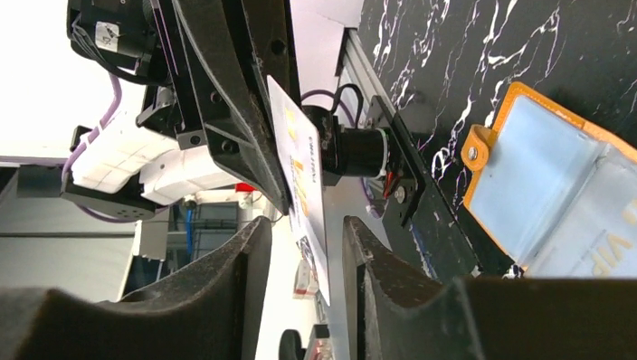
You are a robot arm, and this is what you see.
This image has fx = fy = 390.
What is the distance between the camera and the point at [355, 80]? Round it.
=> 67 centimeters
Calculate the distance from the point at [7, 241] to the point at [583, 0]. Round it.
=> 428 centimeters
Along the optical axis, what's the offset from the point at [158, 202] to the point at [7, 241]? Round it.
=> 287 centimeters
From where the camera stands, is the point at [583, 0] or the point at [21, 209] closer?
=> The point at [583, 0]
